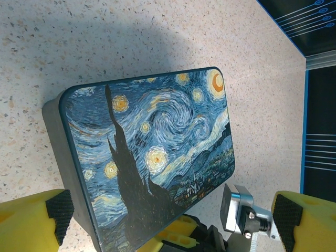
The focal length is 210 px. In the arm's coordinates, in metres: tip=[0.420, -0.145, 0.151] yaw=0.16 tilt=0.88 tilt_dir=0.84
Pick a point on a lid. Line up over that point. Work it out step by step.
Lid: at (157, 152)
Going straight down, the gripper lands at: (107, 177)
Gap right in the picture ≈ 0.044 m
Gap up in the picture ≈ 0.015 m
Picture right, in the arm's axes = (cos(yaw), sin(yaw)) = (cos(0.16), sin(0.16)) = (0.987, 0.159)
Picture up, in the arm's axes = (-sin(yaw), cos(yaw)) = (-0.159, 0.987)
Move = gap right × picture right + gap up × picture up = 0.044 × (0.987, 0.159) + 0.015 × (-0.159, 0.987) = (0.041, 0.022) m
Goal = tip + move = (0.420, -0.145) + (0.041, 0.022) = (0.461, -0.123) m
Distance to move = √(0.041² + 0.022²) = 0.047 m
Lined up before moving (within 0.02 m)? 0.047 ≥ 0.02, so no
